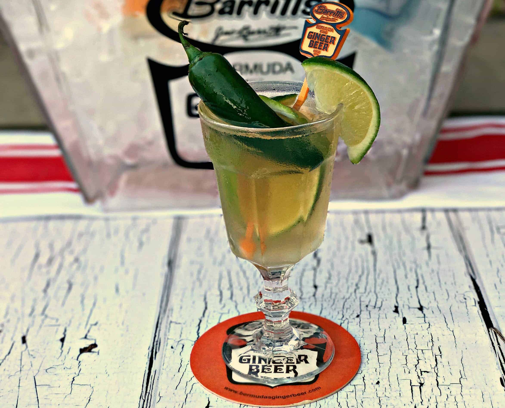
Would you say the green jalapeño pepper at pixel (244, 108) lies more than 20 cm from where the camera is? yes
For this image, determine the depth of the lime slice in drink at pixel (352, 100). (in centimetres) 51.8 cm
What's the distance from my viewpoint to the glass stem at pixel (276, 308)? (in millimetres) 573 mm
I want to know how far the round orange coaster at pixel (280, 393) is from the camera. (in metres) 0.543 m
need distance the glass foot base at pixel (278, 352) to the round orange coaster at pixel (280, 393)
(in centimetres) 3.7 cm
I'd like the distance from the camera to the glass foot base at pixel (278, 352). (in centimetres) 57.5 cm
